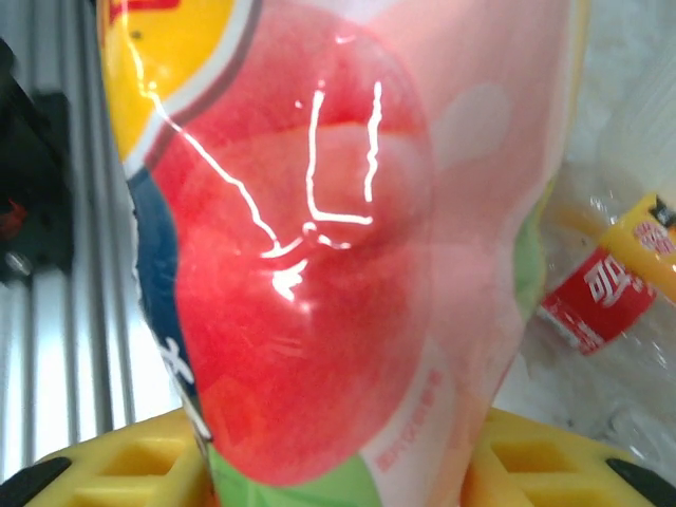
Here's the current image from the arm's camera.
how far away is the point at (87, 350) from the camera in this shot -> 0.303 m.
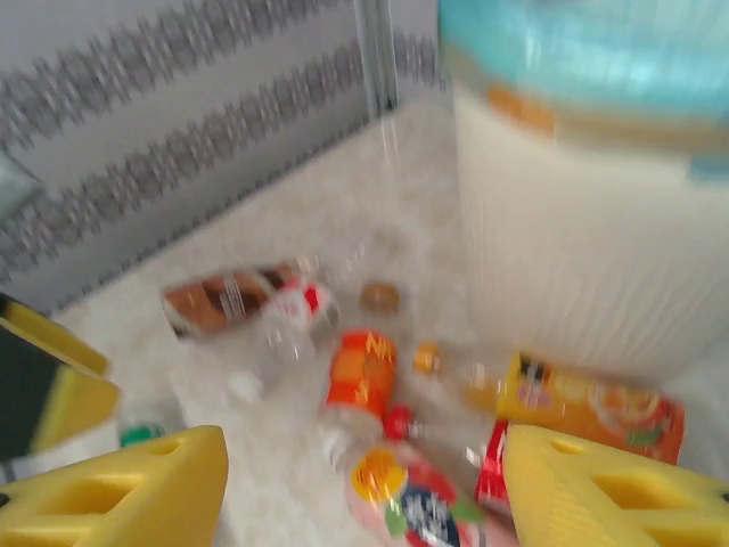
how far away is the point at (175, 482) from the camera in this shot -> 0.070 m.
